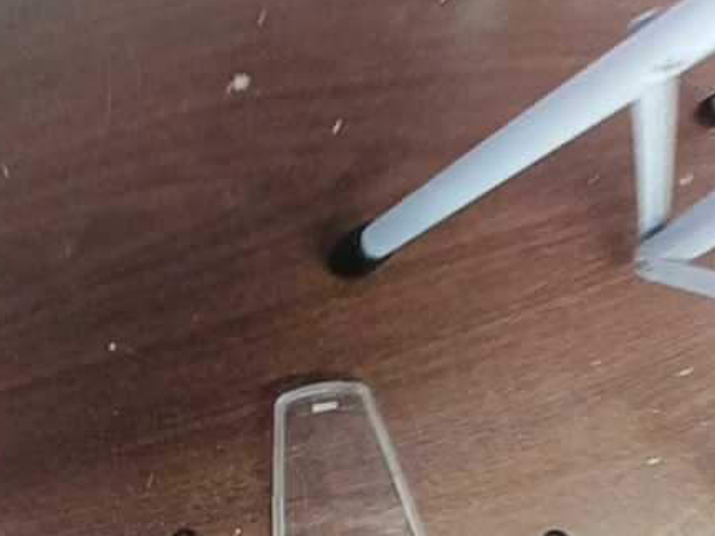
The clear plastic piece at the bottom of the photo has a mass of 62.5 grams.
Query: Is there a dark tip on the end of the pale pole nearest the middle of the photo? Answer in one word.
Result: Yes
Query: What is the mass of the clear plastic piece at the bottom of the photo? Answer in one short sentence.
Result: The clear plastic piece has a mass of 62.5 grams.
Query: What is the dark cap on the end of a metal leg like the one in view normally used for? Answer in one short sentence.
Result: It protects the floor from scratches and helps stop the leg from slipping.
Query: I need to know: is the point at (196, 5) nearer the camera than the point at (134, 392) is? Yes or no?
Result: No.
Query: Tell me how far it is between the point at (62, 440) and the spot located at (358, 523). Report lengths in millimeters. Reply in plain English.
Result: The distance of the point at (62, 440) from the spot located at (358, 523) is about 125 millimeters.
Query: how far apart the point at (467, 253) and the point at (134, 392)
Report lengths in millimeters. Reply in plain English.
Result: From the point at (467, 253) to the point at (134, 392) it is 156 millimeters.
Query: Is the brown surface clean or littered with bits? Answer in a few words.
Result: Littered with small bits
